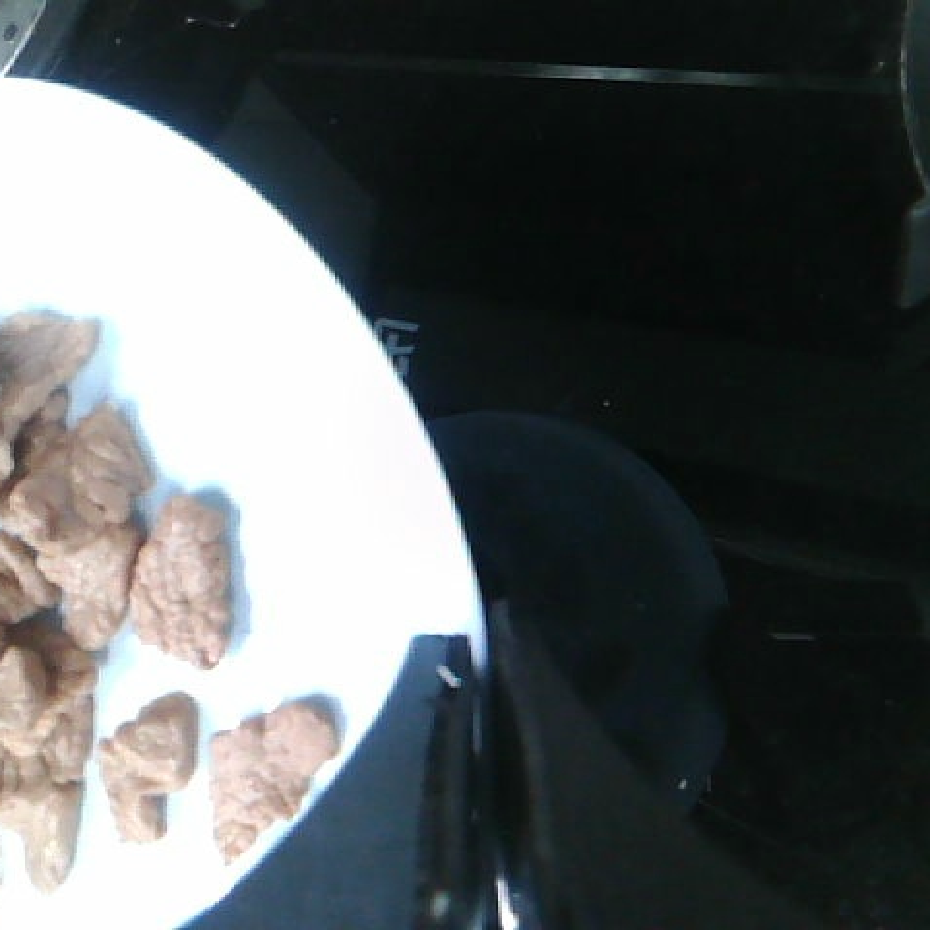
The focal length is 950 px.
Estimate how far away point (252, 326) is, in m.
0.123
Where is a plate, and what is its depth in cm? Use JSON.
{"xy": [8, 194], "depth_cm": 13.3}
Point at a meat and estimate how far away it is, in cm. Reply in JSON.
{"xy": [150, 754], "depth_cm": 13.9}
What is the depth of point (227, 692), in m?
0.140
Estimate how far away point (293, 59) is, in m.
0.289
